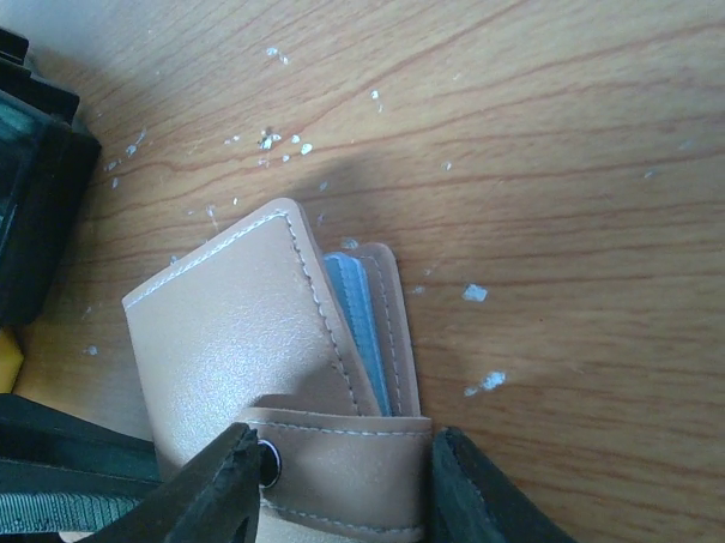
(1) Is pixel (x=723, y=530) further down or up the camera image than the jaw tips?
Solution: down
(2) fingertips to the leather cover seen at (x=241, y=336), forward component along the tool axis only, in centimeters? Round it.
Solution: 2 cm
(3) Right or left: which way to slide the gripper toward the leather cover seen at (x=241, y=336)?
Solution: left
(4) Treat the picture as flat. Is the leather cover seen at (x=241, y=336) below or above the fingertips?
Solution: above
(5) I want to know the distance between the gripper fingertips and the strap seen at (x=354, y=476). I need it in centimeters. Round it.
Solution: 1 cm
